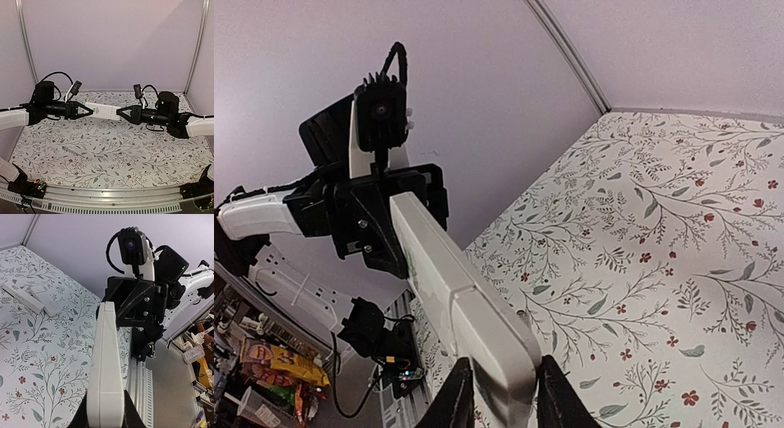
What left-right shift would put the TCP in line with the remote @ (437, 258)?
left 2.7 centimetres
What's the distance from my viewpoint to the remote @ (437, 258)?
approx. 11.9 centimetres
